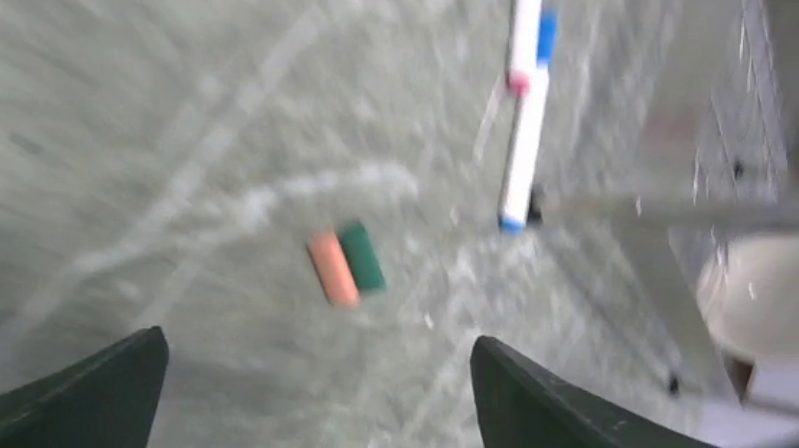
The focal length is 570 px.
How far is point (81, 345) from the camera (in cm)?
17.4
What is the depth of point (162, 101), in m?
0.18
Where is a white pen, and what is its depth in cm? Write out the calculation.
Location: (530, 123)
Edge pixels: (510, 232), (548, 14)
Size in pixels = √((548 - 510)² + (232 - 14)²) = 221 px
Actual size ≈ 12.1 cm
Distance from the camera = focal length · actual size / size in pixels = 570 · 12.1 / 221 = 31.2 cm
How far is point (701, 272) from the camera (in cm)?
53.7
